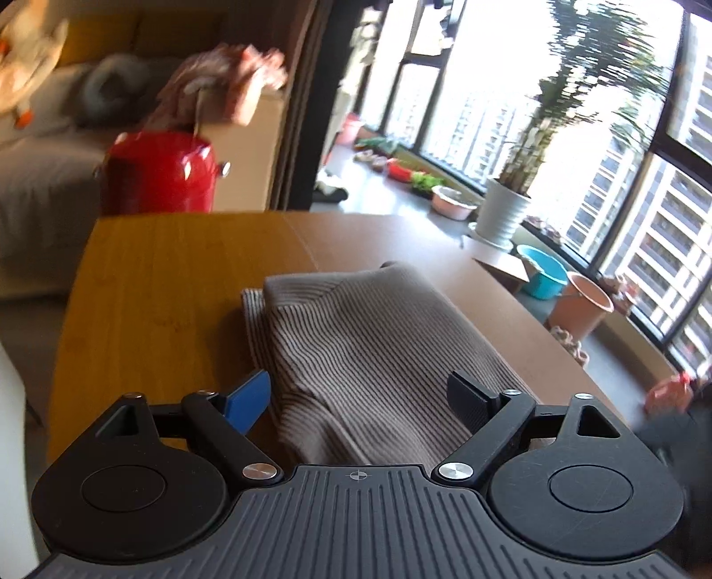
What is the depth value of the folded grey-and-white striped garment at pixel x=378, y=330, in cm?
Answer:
25.2 centimetres.
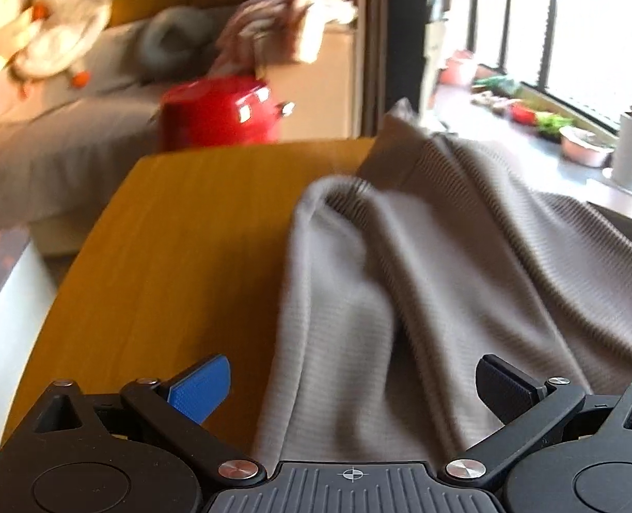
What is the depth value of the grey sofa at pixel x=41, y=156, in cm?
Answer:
91.0 centimetres.
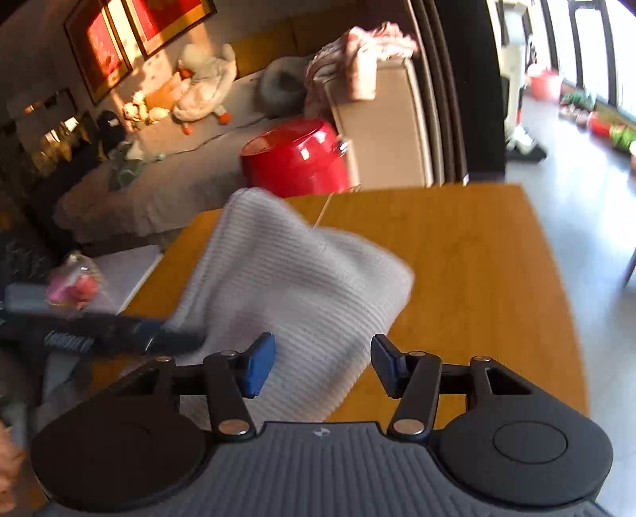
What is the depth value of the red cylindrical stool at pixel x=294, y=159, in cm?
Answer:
61.2 centimetres.
